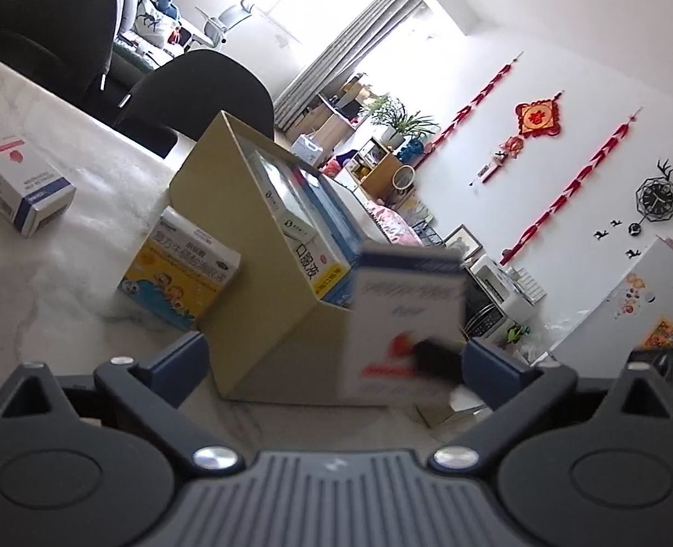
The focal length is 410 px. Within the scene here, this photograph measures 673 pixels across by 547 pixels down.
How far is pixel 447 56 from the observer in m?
3.706

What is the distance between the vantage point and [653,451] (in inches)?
2.08

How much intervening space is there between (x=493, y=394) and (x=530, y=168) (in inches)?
116.86

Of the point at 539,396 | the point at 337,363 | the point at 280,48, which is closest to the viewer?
the point at 539,396

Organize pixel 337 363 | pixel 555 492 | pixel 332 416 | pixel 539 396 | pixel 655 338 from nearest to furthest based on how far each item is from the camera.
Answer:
pixel 555 492, pixel 539 396, pixel 337 363, pixel 332 416, pixel 655 338

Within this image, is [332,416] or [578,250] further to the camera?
[578,250]

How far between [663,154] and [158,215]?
2.786m

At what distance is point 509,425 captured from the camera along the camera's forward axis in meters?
0.072

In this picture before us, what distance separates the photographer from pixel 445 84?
3558mm

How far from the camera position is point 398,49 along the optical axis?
437.0 centimetres

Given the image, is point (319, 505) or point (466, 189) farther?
point (466, 189)

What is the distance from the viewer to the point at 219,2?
142.27 inches

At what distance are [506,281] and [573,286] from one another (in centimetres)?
44.7

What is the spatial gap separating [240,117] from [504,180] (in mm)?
2282

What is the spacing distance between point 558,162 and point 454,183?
0.869 m

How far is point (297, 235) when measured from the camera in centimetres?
38.8

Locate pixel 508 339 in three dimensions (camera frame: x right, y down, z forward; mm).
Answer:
(956, 380, 2138)

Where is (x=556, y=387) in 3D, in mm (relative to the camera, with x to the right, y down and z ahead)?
(49, 27, 81)

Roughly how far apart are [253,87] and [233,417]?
99.8cm

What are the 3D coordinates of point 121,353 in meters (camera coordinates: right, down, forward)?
(-0.144, 0.056, 0.247)

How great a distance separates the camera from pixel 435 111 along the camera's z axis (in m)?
3.527

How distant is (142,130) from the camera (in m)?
0.984

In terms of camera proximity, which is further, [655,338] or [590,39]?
[590,39]
